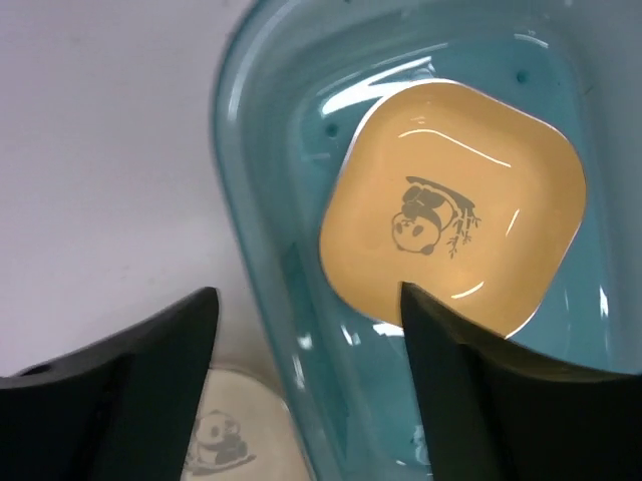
How far does the camera sit from pixel [78, 17]? No need to be exact. Tell me briefly.

Roughly 24cm.

From this vantage point, how far off is pixel [261, 119]? No need to be exact. Tell me briefly.

The depth is 26cm.

Distance, pixel [347, 402] to pixel [261, 119]? No need to be exact. Tell me briefly.

21cm or so.

How far does pixel [347, 402] lie from the point of view of this shot? No need to be exact. Tell me briefly.

29cm, roughly.

What depth does the camera see pixel [167, 199] at? No need to be exact. Tell me briefly.

Somewhere near 26cm.

Where along the depth axis is pixel [334, 271], counting from the camera? No need to be exact. Tell me briefly.

Around 26cm.

what is distance between pixel [167, 199] and pixel [78, 17]
No need to be exact. Tell me briefly.

Looks like 12cm.

Work out how far pixel [438, 245] is from the camera's viewpoint. No need to be exact. Tell me briefly.

About 26cm from the camera.

